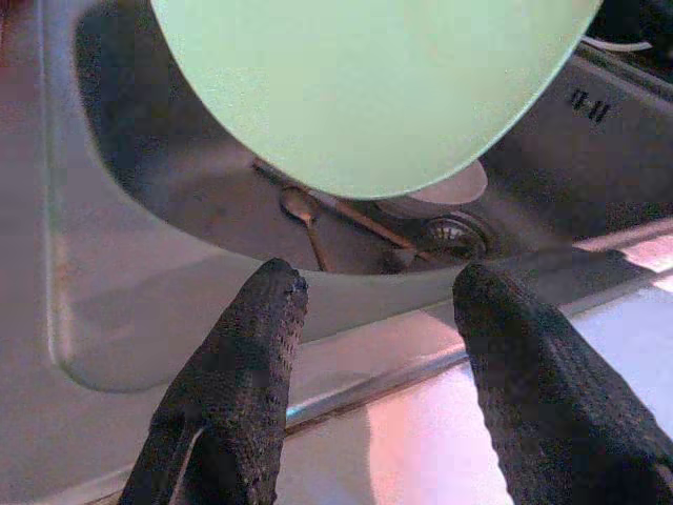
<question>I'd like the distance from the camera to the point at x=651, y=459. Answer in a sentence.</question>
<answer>The camera depth at the point at x=651, y=459 is 0.053 metres.</answer>
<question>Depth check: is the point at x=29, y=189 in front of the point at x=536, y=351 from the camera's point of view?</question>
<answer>No</answer>
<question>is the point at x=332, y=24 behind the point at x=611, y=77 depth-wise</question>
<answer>No</answer>
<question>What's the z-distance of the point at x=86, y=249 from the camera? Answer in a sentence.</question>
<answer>Relative to the camera, the point at x=86, y=249 sits at a depth of 0.136 metres.</answer>
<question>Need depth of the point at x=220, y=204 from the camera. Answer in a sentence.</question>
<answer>In this image, the depth of the point at x=220, y=204 is roughly 0.426 metres.</answer>
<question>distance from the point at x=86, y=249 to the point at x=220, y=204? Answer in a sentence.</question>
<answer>As the crow flies, the point at x=86, y=249 to the point at x=220, y=204 is 0.297 metres.</answer>
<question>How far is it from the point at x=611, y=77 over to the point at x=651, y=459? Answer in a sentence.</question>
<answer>The distance separating the point at x=611, y=77 and the point at x=651, y=459 is roughly 0.501 metres.</answer>
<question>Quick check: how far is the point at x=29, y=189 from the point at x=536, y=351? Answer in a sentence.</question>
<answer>The point at x=29, y=189 and the point at x=536, y=351 are 0.166 metres apart.</answer>
